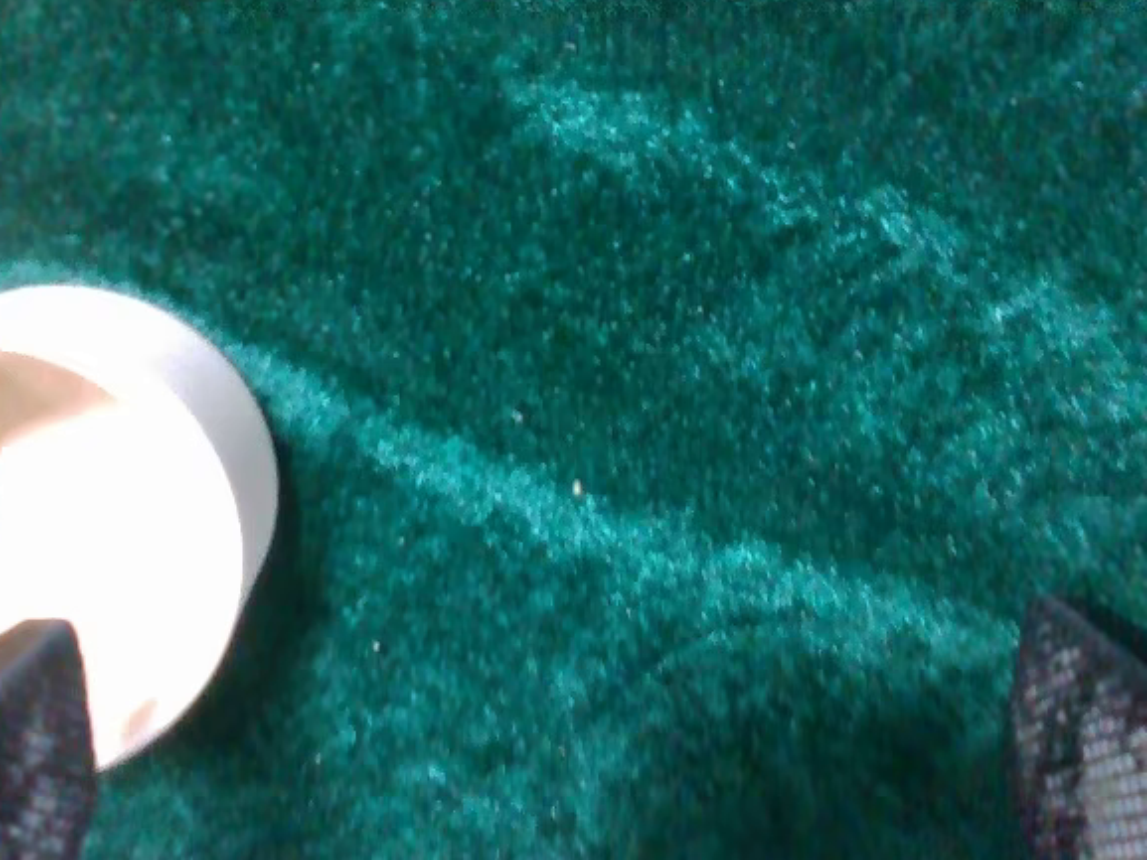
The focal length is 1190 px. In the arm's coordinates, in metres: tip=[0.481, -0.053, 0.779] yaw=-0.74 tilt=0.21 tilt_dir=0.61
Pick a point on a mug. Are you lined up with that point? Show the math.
Mug: pixel (76, 461)
Spot straight below the gripper: (519, 528)
Gap right in the picture: about -0.061 m
Gap up in the picture: about 0.013 m
Picture right, in the arm's axes = (cos(yaw), sin(yaw)) = (cos(-0.74), sin(-0.74)) = (0.738, -0.674)
Picture up, in the arm's axes = (-sin(yaw), cos(yaw)) = (0.674, 0.738)
Move = gap right * picture right + gap up * picture up = -0.061 * (0.738, -0.674) + 0.013 * (0.674, 0.738) = (-0.036, 0.051) m
New position = tip + move = (0.481, -0.053) + (-0.036, 0.051) = (0.445, -0.002) m
Length of the move = sqrt((-0.036)^2 + 0.051^2) = 0.062 m
Lined up (within 0.02 m)? 0.062 >= 0.02, so no
